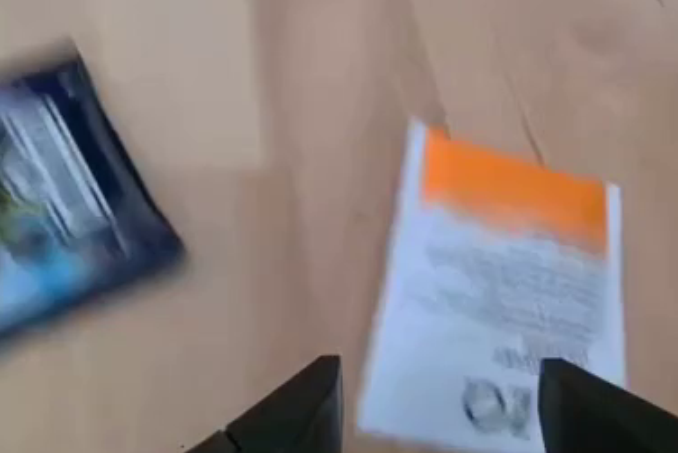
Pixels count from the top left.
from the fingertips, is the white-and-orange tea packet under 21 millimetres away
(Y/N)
N
